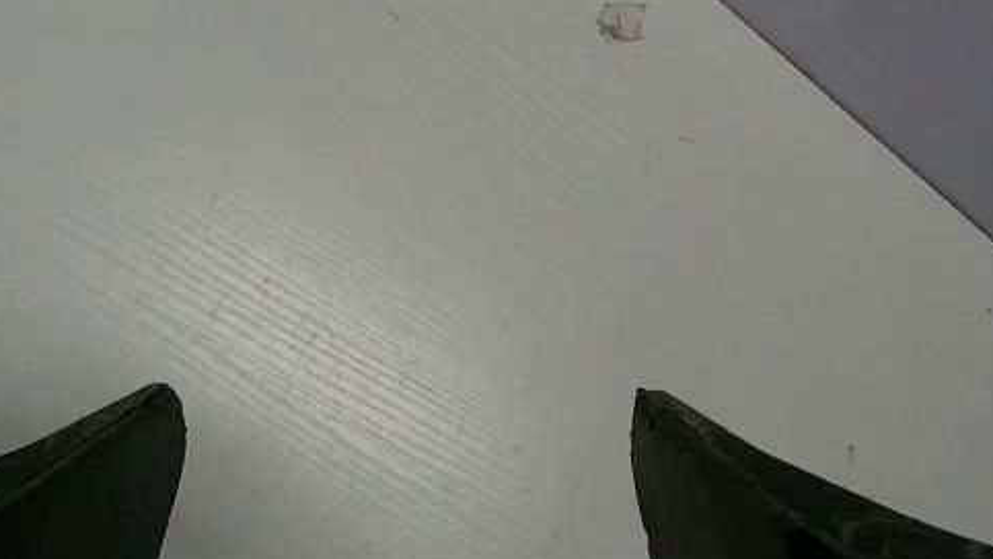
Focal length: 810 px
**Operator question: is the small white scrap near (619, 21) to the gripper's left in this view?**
no

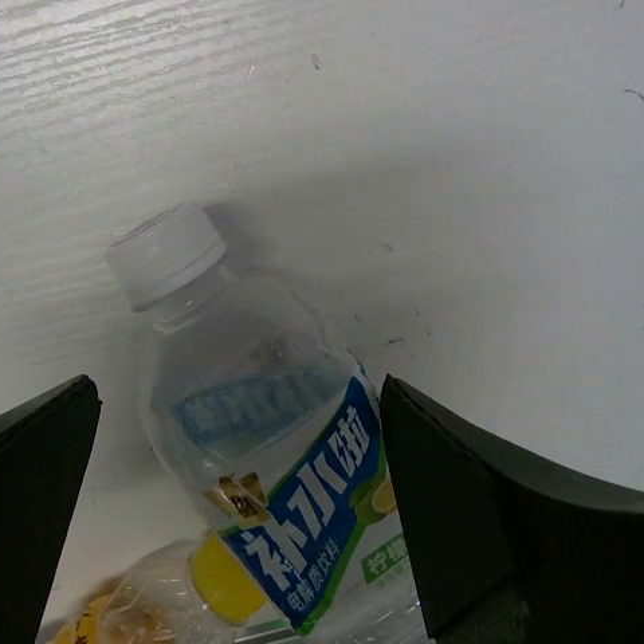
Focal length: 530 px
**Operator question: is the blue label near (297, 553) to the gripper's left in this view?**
no

